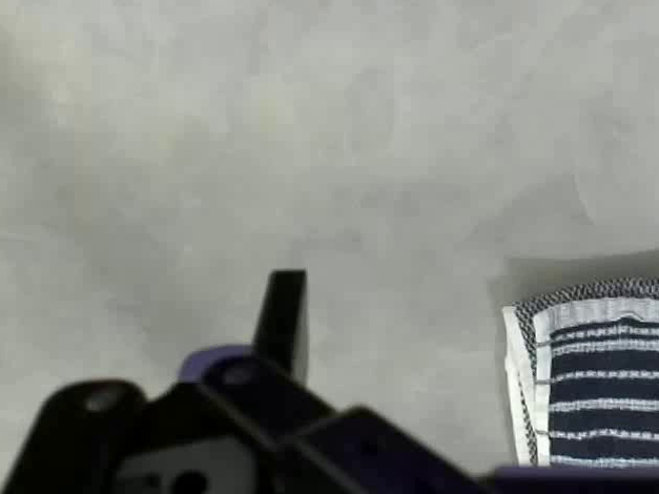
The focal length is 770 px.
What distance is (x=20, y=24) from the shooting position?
0.48m

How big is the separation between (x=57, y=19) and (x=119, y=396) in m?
0.41

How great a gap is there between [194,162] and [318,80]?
0.324ft

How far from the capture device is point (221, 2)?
0.43 metres

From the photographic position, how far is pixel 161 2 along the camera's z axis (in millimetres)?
446

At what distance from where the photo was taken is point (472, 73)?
1.350 ft

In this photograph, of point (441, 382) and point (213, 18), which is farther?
point (441, 382)

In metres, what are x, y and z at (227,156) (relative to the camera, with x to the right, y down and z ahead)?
(-0.062, -0.056, 0.473)

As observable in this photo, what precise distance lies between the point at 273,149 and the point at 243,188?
34mm

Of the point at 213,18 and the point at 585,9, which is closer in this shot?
the point at 585,9

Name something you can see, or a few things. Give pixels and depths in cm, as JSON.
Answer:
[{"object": "white hem", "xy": [541, 388], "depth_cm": 44.8}]

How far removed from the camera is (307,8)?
0.42m

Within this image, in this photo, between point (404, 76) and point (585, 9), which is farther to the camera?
point (404, 76)

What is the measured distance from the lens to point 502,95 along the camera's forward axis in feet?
1.35

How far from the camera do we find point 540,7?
0.39 m

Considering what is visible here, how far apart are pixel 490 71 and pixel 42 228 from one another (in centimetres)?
32.0

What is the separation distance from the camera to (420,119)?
0.43 meters

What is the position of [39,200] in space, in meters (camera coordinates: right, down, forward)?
(-0.194, -0.032, 0.529)
